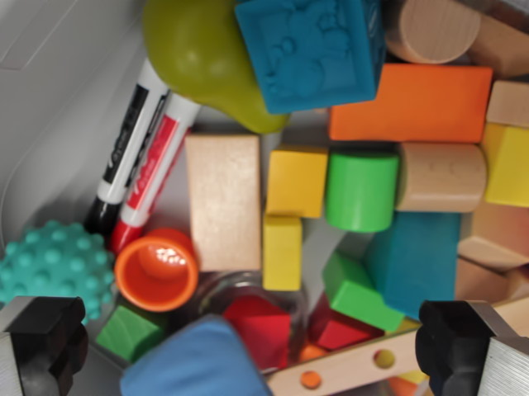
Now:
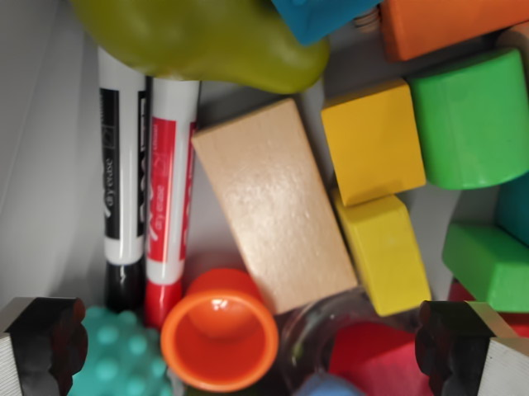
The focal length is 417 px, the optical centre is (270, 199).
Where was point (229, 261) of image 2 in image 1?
[180, 226]
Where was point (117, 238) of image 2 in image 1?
[110, 183]
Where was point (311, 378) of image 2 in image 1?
[207, 315]
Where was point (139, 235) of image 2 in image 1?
[125, 186]
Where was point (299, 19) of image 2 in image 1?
[271, 99]
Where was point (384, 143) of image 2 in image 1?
[303, 184]
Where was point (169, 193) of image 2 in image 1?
[156, 166]
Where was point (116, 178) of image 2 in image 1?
[125, 144]
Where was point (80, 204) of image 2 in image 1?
[91, 151]
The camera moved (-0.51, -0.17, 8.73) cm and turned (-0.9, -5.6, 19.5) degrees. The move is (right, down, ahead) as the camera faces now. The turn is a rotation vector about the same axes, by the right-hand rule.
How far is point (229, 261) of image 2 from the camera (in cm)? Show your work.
Match in image 1: (180, 226)
Lens distortion: small
Without the rotation = (180, 226) rotated by (0.9, 5.6, -19.5) degrees = (234, 240)
Shift in y = 240 − 261 = -21 px
Pixels from centre = 240 − 199 = 41 px
Depth = (focal length × move down − pixels from centre × move ahead) ÷ shift = (417 × (-0.17) − 41 × 8.73) ÷ (-21) = (-70.89 − 357.93) ÷ (-21) = -428.82 ÷ (-21) = 20.4 cm
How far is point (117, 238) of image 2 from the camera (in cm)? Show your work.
Match in image 1: (110, 183)
Lens distortion: small
Without the rotation = (110, 183) rotated by (0.9, 5.6, -19.5) degrees = (157, 223)
Shift in x = 157 − 117 = 40 px
Pixels from centre = 157 − 270 = -113 px
Depth = (focal length × move right − pixels from centre × move ahead) ÷ shift = (417 × (-0.51) − (-113) × 8.73) ÷ 40 = (-212.67 − (-986.49)) ÷ 40 = 773.82 ÷ 40 = 19.3 cm
